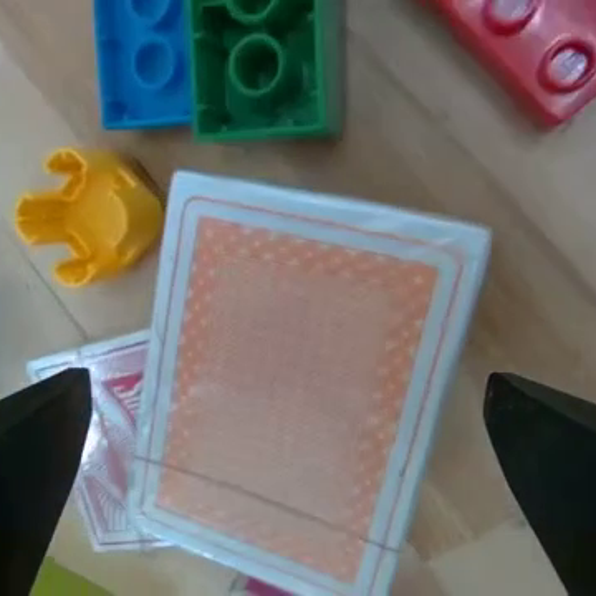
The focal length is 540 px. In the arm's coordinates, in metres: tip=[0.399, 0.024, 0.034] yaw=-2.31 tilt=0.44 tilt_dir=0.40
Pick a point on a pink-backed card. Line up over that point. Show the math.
Pink-backed card: pixel (288, 365)
Spot straight below the gripper: (301, 381)
Gap right in the image ≈ -0.003 m
Gap up in the image ≈ 0.004 m
Image right, in the arm's axes = (cos(yaw), sin(yaw)) = (cos(-2.31), sin(-2.31)) = (-0.674, -0.739)
Image up, in the arm's axes = (-sin(yaw), cos(yaw)) = (0.739, -0.674)
Move = gap right × image right + gap up × image up = -0.003 × (-0.674, -0.739) + 0.004 × (0.739, -0.674) = (0.005, 0.000) m
Goal = tip + move = (0.399, 0.024) + (0.005, 0.000) = (0.404, 0.024) m
Distance to move = √(0.005² + 0.000²) = 0.005 m
Lined up before the move (within 0.02 m)? 0.005 < 0.02, so yes
